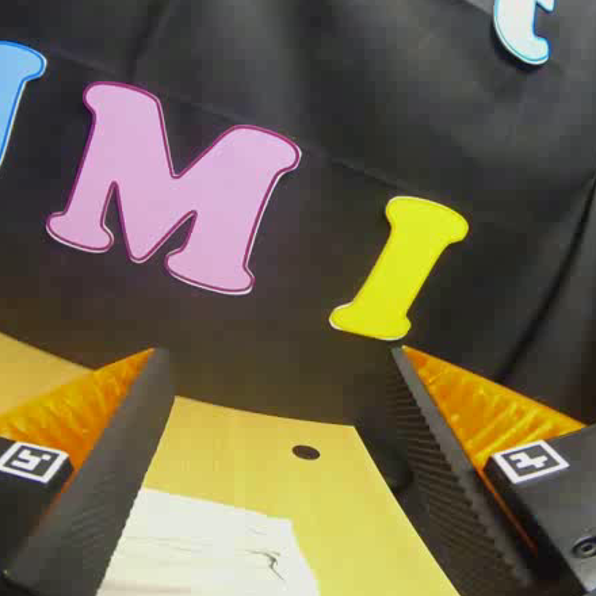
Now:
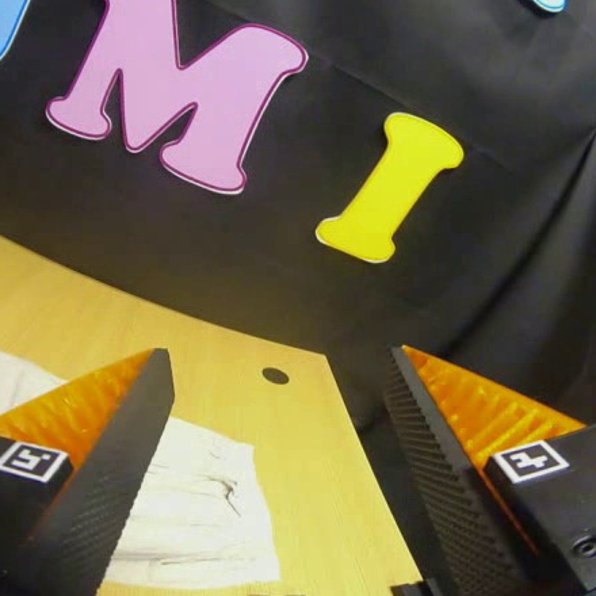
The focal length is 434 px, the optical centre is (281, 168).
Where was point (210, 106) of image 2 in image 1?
[209, 213]
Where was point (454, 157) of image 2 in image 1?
[459, 231]
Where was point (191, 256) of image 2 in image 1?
[209, 353]
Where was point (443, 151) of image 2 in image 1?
[447, 226]
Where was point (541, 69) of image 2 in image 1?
[533, 125]
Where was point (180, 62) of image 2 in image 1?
[174, 171]
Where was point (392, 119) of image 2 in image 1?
[392, 204]
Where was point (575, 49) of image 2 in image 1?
[564, 97]
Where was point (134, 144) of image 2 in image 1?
[138, 254]
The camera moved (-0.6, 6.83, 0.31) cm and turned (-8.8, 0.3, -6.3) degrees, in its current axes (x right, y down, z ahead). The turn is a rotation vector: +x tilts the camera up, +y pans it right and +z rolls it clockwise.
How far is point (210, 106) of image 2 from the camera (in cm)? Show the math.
In image 1: (209, 213)
Lens distortion: too large to triangulate
Estimated depth ≈ 68.2 cm
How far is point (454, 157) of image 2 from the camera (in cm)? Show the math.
In image 1: (459, 231)
Lens distortion: too large to triangulate
Estimated depth ≈ 73.8 cm
